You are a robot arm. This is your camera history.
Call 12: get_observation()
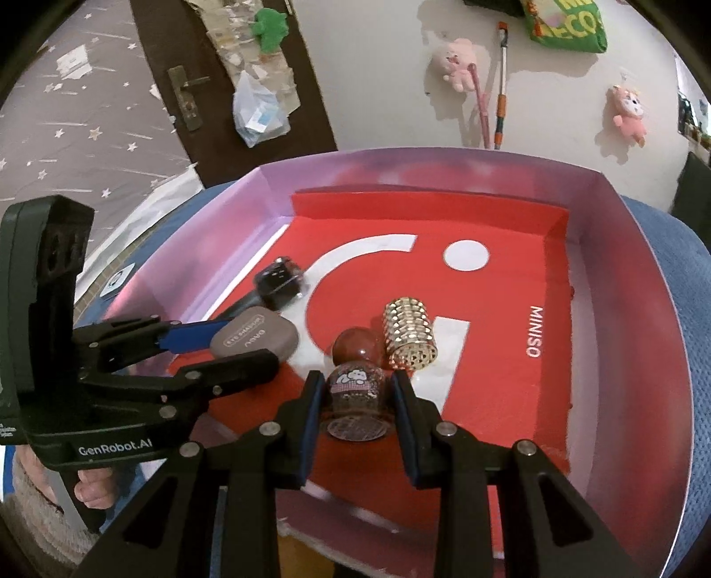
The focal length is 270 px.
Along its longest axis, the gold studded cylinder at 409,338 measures 3.8 centimeters.
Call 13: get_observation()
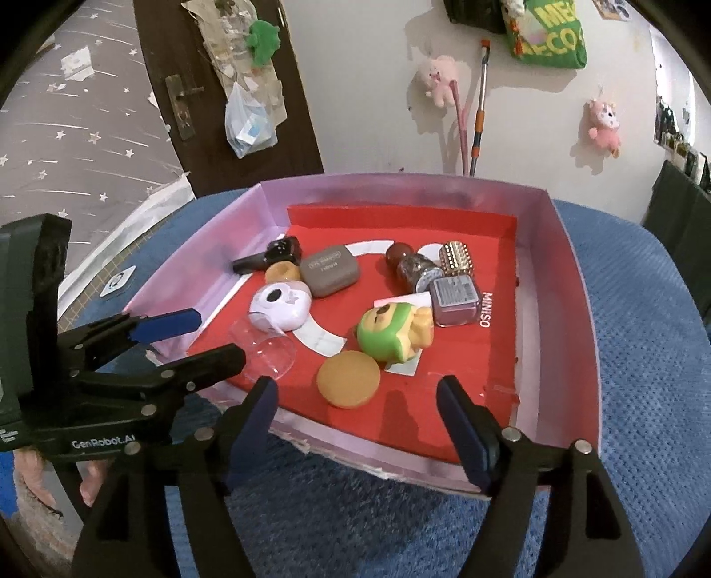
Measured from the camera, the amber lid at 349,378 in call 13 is 15.7 centimeters away.
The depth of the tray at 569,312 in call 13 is 11.8 centimeters.
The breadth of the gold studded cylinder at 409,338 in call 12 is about 2.4 centimeters.
